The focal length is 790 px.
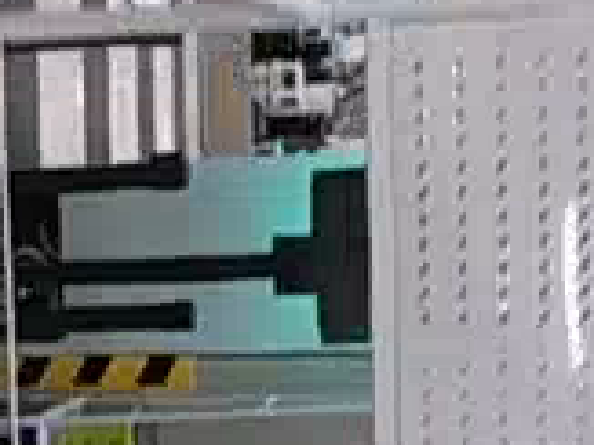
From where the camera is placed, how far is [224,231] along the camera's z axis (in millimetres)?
2217

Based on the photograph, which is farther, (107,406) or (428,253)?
(107,406)

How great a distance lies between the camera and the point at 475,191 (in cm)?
51.0

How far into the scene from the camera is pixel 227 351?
7.226 feet

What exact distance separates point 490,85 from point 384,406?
0.702 feet

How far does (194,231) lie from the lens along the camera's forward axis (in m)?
2.223

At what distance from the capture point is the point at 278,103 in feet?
28.930

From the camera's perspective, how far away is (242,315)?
2203mm

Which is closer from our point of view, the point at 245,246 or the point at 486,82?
the point at 486,82

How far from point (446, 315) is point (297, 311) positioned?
5.583 ft

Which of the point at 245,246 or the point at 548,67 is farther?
the point at 245,246

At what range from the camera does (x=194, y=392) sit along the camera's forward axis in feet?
7.192

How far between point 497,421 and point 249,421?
1.738 meters

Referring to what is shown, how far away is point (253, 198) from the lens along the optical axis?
2.220 meters

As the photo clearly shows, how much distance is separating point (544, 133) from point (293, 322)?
1.724 meters

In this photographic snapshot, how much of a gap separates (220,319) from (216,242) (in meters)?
0.216

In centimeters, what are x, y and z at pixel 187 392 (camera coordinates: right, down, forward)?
(-30.9, 47.9, 217.5)

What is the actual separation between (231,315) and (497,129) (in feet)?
5.749

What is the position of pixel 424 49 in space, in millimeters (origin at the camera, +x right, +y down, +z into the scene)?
(79, -108, 515)

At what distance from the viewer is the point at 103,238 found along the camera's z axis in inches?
88.07

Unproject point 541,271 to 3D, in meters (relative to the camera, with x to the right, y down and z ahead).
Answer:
(0.153, 0.032, 0.508)
